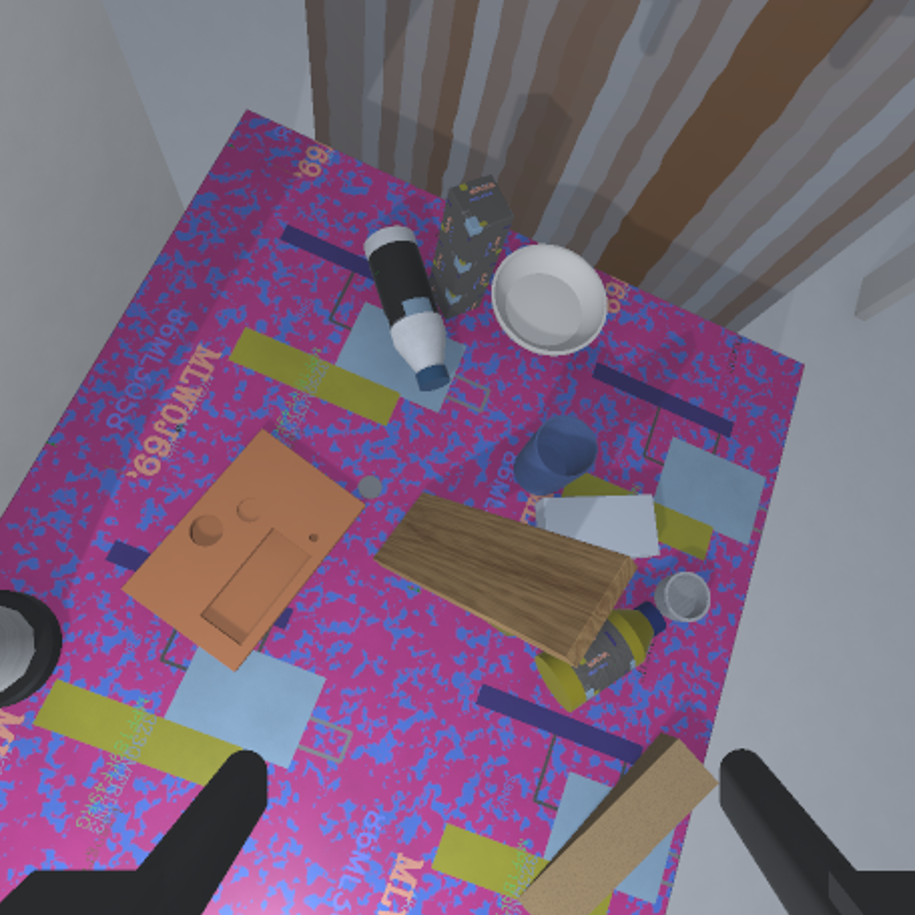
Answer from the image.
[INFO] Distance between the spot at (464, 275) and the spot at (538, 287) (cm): 12.4
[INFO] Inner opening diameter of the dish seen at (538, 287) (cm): 11.1
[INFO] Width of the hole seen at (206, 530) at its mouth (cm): 2.7
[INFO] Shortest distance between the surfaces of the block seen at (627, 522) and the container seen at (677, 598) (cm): 2.3
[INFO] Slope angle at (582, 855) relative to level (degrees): 11
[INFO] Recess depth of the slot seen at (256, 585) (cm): 1.0
